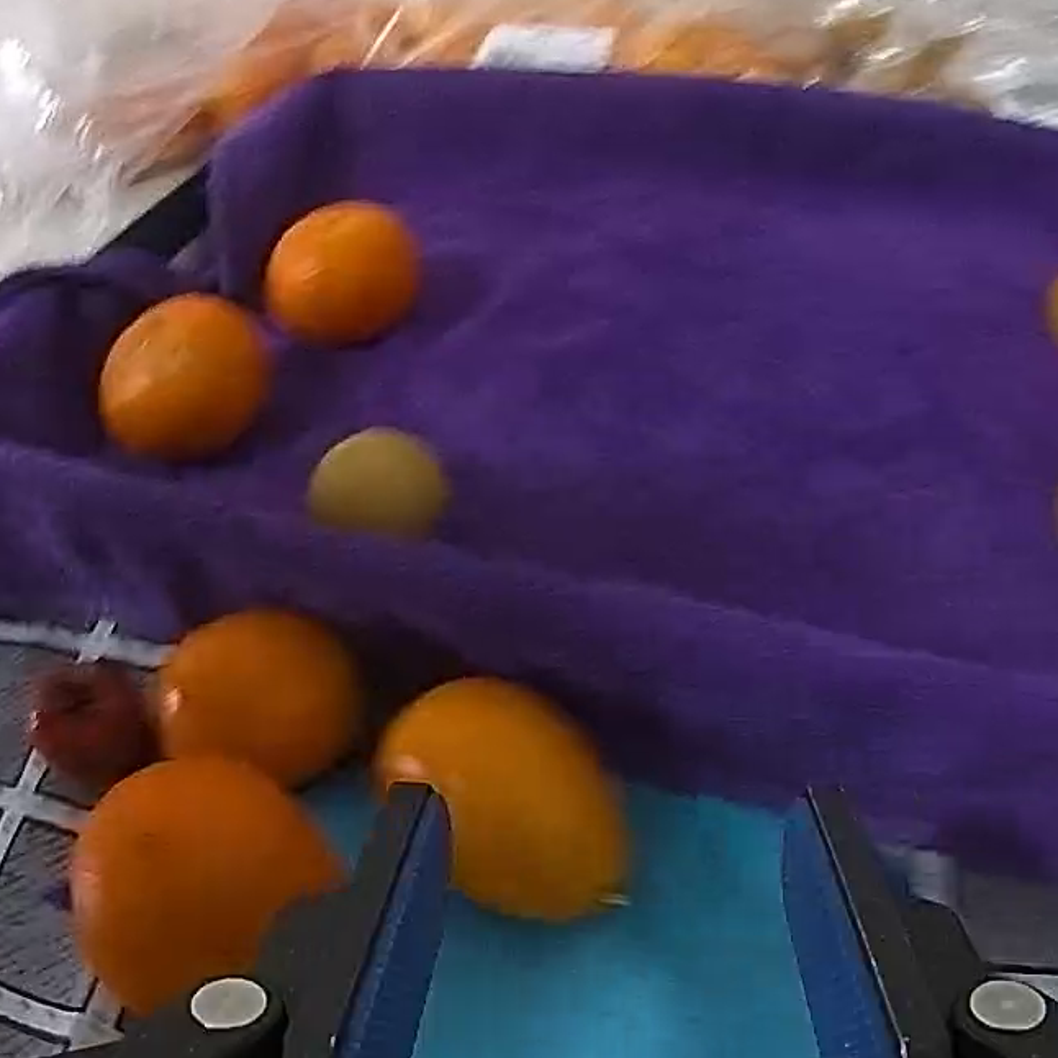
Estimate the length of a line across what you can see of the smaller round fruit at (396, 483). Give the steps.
Actual span: about 2.6 cm
Edges: (311, 472), (447, 491)
Apparent span = sqrt((447 - 311)^2 + (491 - 472)^2) = 137 px
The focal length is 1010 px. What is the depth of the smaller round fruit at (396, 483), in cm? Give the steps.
Depth = focal length * actual span / apparent span = 1010 * 2.6 / 137 = 19.2 cm
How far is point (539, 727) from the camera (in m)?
0.15
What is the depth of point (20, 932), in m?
0.15
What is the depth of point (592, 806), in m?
0.14
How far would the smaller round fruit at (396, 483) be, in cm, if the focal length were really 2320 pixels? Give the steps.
Depth = focal length * actual span / apparent span = 2320 * 2.6 / 137 = 44.0 cm
